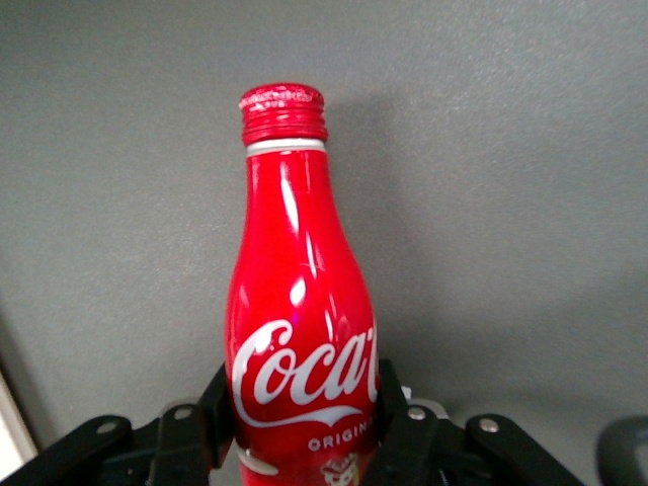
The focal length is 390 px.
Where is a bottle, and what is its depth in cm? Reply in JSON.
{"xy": [300, 323], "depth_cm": 10.4}
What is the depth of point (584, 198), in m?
0.141
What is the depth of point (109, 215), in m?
0.181
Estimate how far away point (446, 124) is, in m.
0.149
